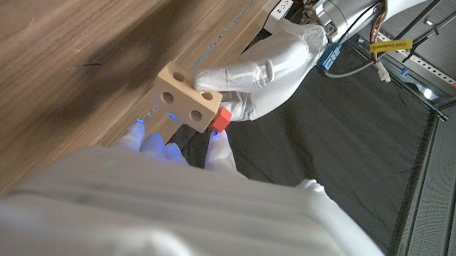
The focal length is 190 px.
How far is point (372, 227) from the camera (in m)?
0.672
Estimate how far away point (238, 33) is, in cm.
60.1
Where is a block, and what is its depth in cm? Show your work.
Pixel: (186, 97)
Edge pixels: (155, 78), (213, 118)
Apparent size = sqrt((213 - 155)**2 + (118 - 78)**2) = 70 px
True size ~ 6.5 cm
Depth = focal length * true size / apparent size = 190 * 6.5 / 70 = 17.6 cm
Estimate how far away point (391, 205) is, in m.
0.705
